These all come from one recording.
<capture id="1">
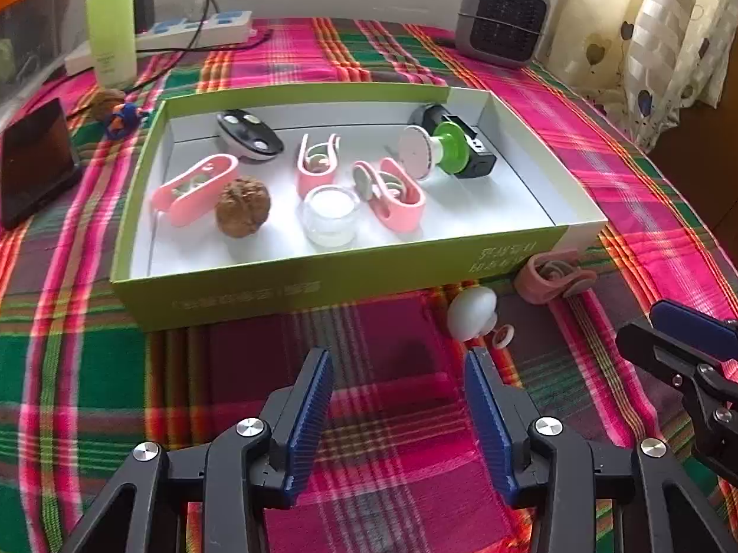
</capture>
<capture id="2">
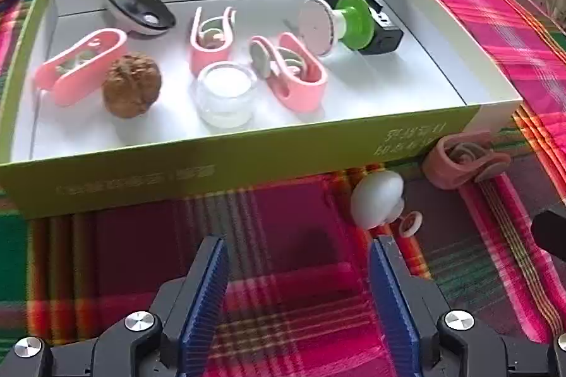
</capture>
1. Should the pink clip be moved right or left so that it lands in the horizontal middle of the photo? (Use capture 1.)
Left.
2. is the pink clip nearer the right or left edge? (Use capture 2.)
Right.
